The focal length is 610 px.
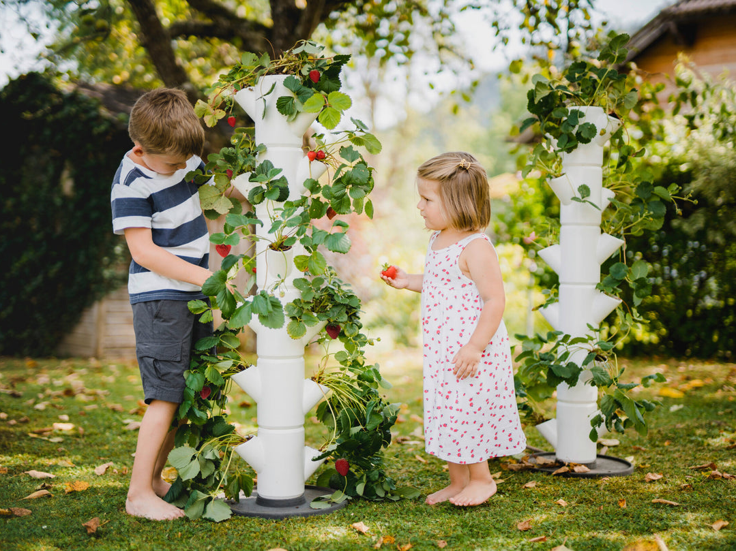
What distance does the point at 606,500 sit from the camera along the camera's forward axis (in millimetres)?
2271

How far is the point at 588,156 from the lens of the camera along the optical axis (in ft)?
8.85

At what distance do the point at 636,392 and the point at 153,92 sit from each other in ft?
13.5

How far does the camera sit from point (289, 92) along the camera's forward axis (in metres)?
2.16

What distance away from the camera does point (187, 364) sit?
2.22 meters

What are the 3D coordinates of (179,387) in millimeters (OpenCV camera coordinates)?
(-671, 400, 2169)

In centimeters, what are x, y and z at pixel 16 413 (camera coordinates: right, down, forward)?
(-217, 86, 378)

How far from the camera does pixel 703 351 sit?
6.46 meters

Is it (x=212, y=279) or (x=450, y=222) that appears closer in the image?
(x=212, y=279)

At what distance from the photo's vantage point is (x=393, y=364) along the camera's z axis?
669 centimetres

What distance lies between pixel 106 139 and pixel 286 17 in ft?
9.46

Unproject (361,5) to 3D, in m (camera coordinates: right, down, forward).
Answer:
(-0.06, -2.56, 5.79)

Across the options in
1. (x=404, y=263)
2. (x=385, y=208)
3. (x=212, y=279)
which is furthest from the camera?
(x=385, y=208)

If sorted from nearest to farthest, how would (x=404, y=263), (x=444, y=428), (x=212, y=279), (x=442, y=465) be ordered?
(x=212, y=279), (x=444, y=428), (x=442, y=465), (x=404, y=263)

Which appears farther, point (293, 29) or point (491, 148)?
point (491, 148)

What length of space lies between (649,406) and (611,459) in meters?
0.42

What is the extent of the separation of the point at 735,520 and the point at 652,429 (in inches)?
60.6

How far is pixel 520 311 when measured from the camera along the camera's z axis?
319 inches

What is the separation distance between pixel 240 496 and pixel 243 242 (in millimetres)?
2664

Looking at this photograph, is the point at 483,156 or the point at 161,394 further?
the point at 483,156

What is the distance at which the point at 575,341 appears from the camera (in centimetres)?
262

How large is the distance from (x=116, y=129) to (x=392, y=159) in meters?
16.4

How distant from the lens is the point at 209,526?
2042mm
